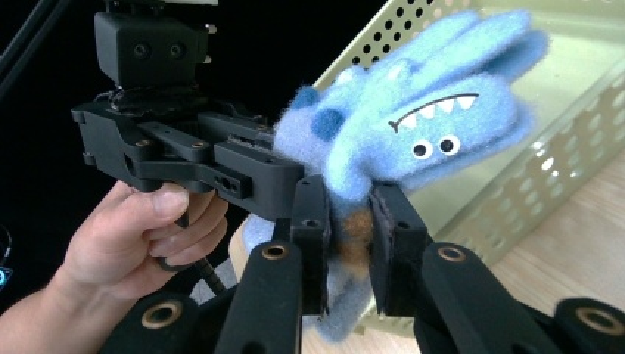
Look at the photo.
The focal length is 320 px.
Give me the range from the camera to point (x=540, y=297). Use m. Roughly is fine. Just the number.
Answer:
0.19
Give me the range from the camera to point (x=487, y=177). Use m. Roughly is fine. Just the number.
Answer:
0.24
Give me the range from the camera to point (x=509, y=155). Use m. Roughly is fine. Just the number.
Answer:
0.24
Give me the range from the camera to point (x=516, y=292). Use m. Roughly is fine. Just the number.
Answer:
0.19
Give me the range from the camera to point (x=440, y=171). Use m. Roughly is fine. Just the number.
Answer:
0.09
